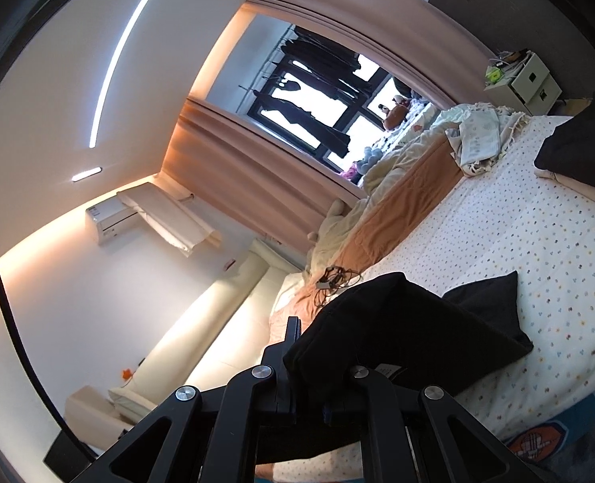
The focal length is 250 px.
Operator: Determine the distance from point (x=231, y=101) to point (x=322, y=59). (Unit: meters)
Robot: roughly 1.08m
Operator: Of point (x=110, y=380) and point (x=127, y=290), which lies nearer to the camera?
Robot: point (x=110, y=380)
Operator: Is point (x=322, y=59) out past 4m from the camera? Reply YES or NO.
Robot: NO
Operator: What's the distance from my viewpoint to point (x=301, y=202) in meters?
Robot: roughly 2.08m
